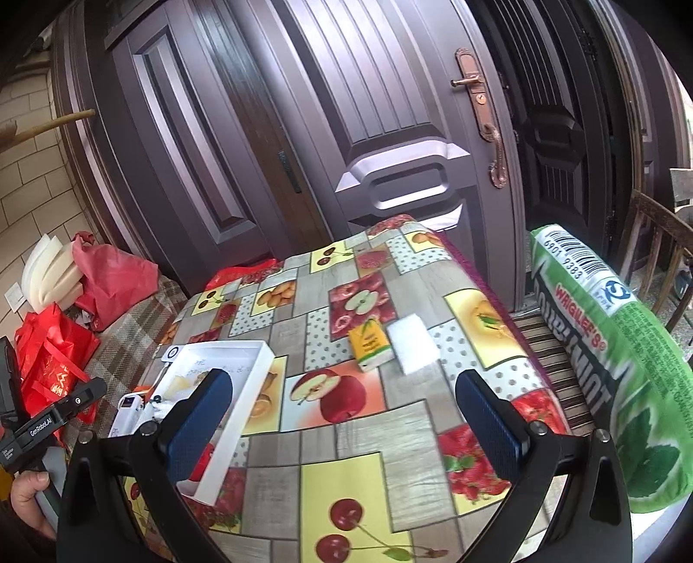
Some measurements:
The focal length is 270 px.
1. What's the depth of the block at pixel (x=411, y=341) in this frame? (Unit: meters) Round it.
Close to 0.37 meters.
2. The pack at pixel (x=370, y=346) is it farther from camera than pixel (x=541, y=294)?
no
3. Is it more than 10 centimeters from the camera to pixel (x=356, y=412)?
yes
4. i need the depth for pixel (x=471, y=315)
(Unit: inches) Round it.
Pixel (x=471, y=315) sits about 15 inches away.
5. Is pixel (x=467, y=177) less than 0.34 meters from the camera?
no
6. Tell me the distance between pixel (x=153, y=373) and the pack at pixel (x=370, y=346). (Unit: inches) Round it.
They're about 23 inches apart.
